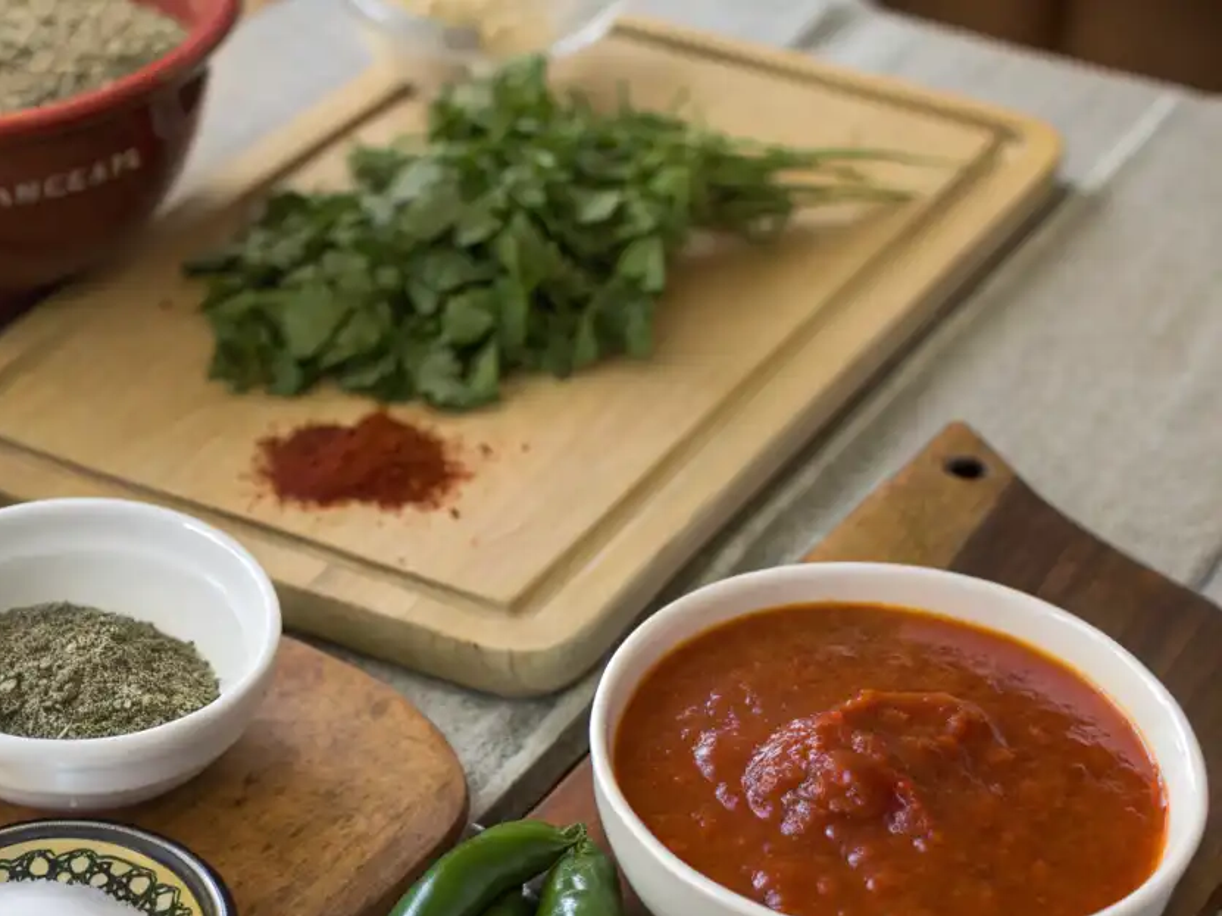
The direct distance between the fresh cilantro bunch near (493,244) and the bowl of red sauce near (893,793) works out to 31.3 cm.
The z-distance from the camera to the fresh cilantro bunch is 96.5 cm.
